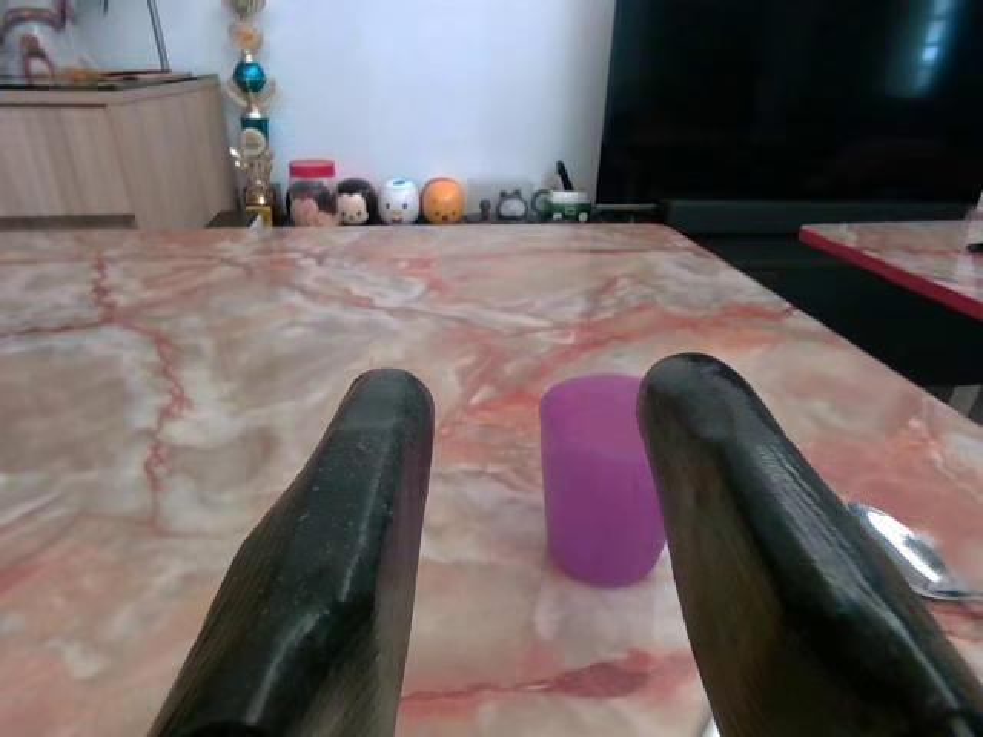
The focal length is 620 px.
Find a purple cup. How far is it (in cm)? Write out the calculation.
Location: (605, 536)
Endpoints: (595, 375), (609, 585)
Size in the image = sqrt((609 - 595)**2 + (585 - 375)**2) = 210 px
Physical size ~ 9.9 cm
Depth = focal length * physical size / size in the image = 620 * 9.9 / 210 = 29.2 cm
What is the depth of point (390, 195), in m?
1.452
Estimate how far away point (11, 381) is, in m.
0.465
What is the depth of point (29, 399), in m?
0.439
